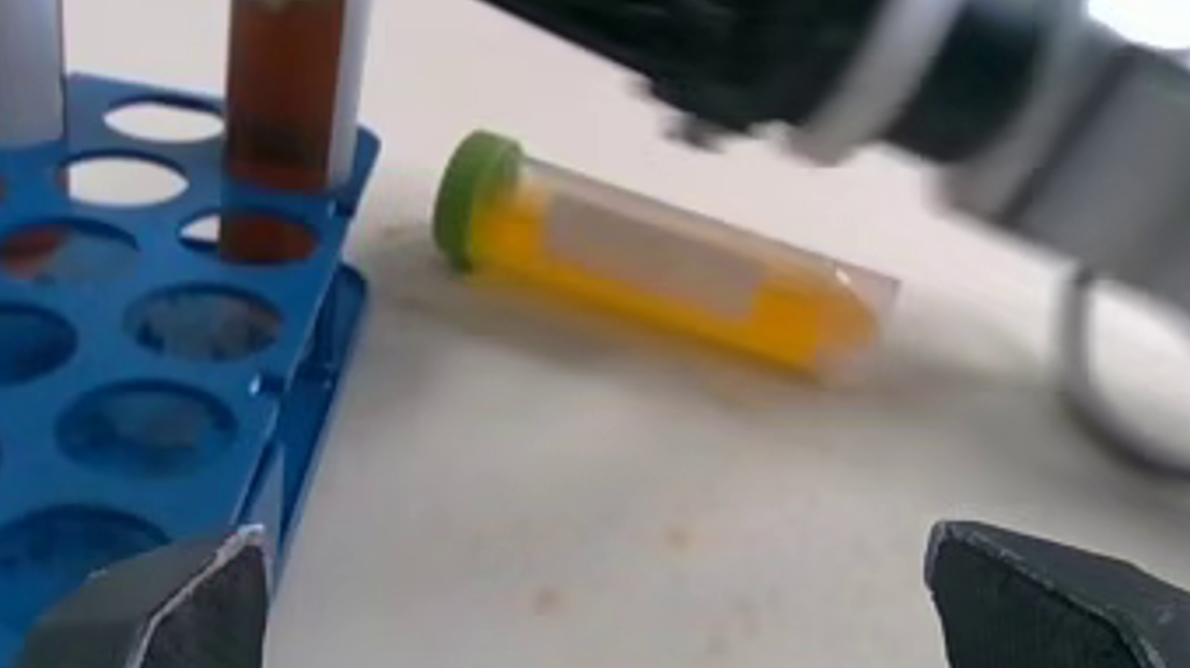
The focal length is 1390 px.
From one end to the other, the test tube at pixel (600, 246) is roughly 0.11 metres.
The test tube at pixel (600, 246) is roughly 0.03 metres across.
